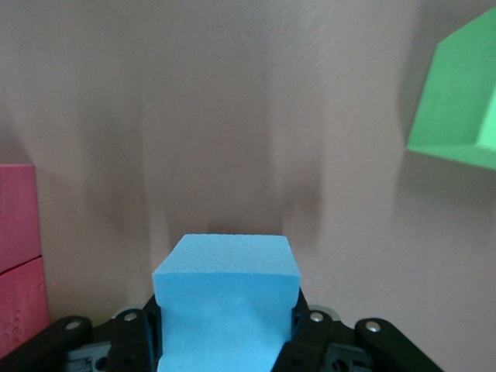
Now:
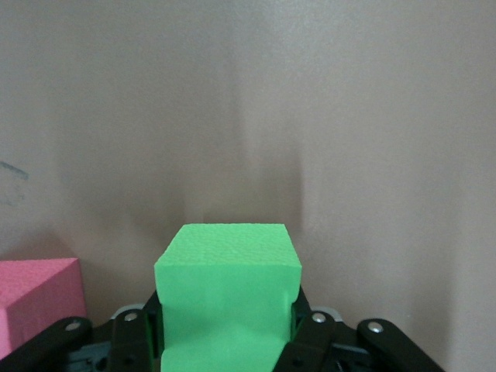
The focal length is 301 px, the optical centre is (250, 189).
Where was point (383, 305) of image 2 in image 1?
[349, 235]
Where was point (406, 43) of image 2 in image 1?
out of view
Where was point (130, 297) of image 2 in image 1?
[83, 210]
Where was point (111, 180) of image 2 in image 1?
[70, 84]
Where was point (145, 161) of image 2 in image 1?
[104, 65]
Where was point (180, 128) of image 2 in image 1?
[140, 32]
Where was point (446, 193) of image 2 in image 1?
[419, 111]
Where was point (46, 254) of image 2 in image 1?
[2, 159]
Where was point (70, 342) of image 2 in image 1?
on the gripper
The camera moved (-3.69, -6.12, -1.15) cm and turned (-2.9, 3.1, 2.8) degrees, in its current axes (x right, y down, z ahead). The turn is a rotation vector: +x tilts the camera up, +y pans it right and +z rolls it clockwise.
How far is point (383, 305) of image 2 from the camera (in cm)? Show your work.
Same point in image 1: (349, 235)
Lens distortion: small
Without the rotation = (349, 235) rotated by (2.9, -3.1, -2.8) degrees = (332, 215)
Parallax in y = 215 - 305 = -90 px
Pixels from centre = 215 - 189 = 26 px
Depth = (focal length * move down - pixels from centre * move ahead) / parallax = (301 * (-6.12) - 26 * (-1.15)) / (-90) = (-1842.12 - (-29.9)) / (-90) = -1812.22 / (-90) = 20.1 cm
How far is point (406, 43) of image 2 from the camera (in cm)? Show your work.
Same point in image 1: out of view, so can't triangulate
Depth ≈ 17.2 cm
